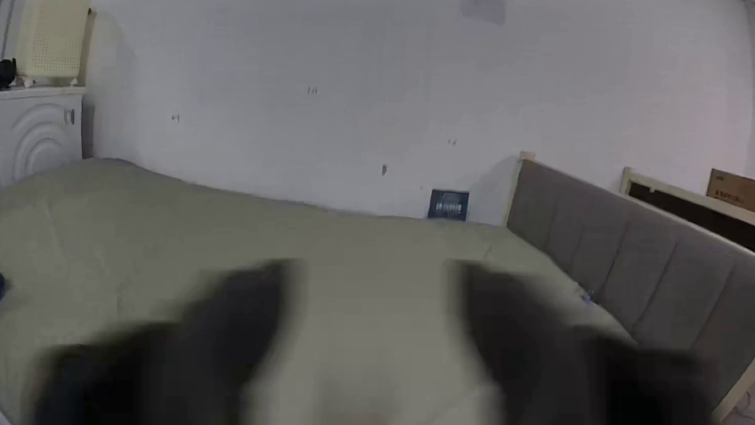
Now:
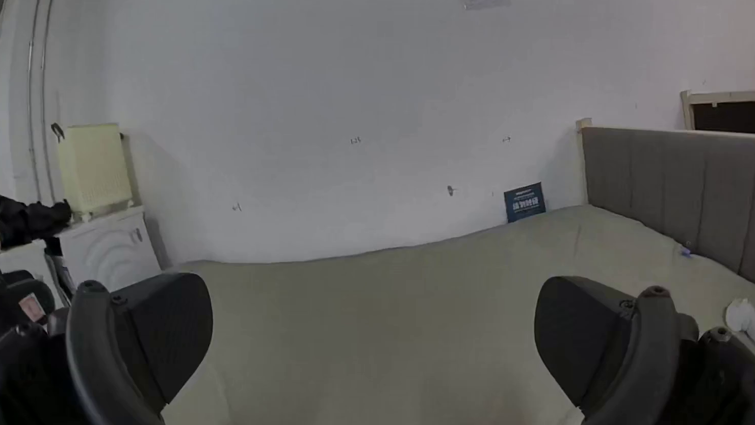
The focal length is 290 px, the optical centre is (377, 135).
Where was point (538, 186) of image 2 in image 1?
[466, 195]
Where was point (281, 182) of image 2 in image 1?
[227, 106]
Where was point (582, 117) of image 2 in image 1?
[527, 150]
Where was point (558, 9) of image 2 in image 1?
[544, 49]
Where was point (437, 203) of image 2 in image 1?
[367, 177]
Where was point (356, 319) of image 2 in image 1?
[260, 259]
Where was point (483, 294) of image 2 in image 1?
[387, 272]
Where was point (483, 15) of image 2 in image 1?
[475, 24]
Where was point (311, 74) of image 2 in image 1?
[295, 13]
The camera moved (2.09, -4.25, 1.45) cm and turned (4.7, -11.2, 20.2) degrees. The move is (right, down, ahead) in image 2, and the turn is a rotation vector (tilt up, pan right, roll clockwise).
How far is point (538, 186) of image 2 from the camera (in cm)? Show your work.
Same point in image 1: (466, 195)
Lens distortion: too large to triangulate
Depth by eye ≈ 112.2 cm
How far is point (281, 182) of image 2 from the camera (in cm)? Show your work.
Same point in image 1: (227, 106)
Lens distortion: too large to triangulate
Depth by eye ≈ 123.8 cm
